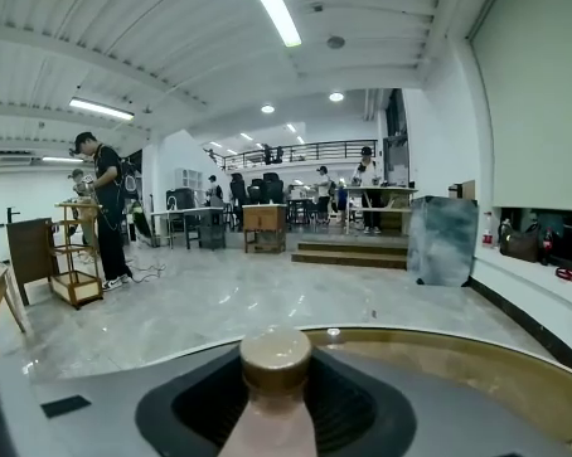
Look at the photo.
Which one's further back, the spot at <223, 288> or the spot at <397, 191>?
the spot at <397, 191>
Of the spot at <158, 322> and the spot at <318, 259>, which one is farther from the camera?
the spot at <318, 259>
camera to the spot at <413, 163> distance pls
A rough figure will do. Don't use digits.
two hundred ninety-five centimetres
how far apart the spot at <223, 288> and the spot at <318, 259>
A rough figure will do. Don't use digits.
one hundred twenty-one centimetres
Is distance camera to the spot at <436, 301> smaller than 60 centimetres?
nope
camera to the spot at <246, 299> distance pls
A rough figure will do. Don't use digits.
one hundred thirty centimetres
Estimate the real-world distance between the spot at <158, 322> and the spot at <413, 163>. A rough figure will do. Don't use digits.
four hundred one centimetres
